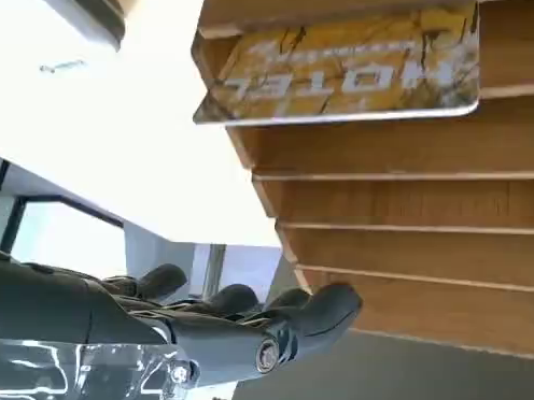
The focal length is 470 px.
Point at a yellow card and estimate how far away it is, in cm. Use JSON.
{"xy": [340, 65], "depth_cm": 9.5}
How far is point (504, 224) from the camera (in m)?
0.142
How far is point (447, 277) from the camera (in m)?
0.164
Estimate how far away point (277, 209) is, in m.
0.175
